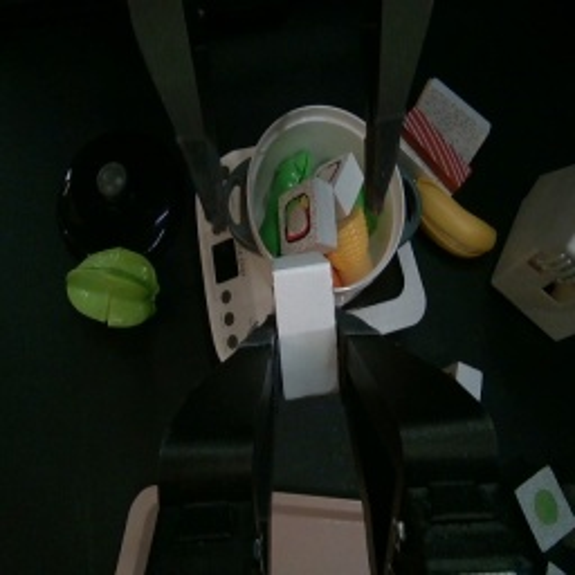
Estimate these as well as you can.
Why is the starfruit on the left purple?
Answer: It isn't purple; it's green.
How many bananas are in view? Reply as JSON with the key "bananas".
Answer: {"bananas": 1}
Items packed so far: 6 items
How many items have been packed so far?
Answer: So far, 6 items have been packed.
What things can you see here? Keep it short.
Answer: Pot with toy food, scale, black lid, starfruit, banana, blocks, pink tray
What distance separates point (430, 149) from the camera? Report lengths in m. Return JSON.
Answer: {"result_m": 0.332}
In this picture, how far from the camera is the white bowl located at (385, 227)? Report lengths in m. Return JSON.
Answer: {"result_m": 0.273}
quick q: point (358, 104) farther from cam than point (43, 189)? Return JSON.
Answer: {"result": true}
For this image, determine the depth of point (129, 463). Report lengths in m. Return JSON.
Answer: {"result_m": 0.262}
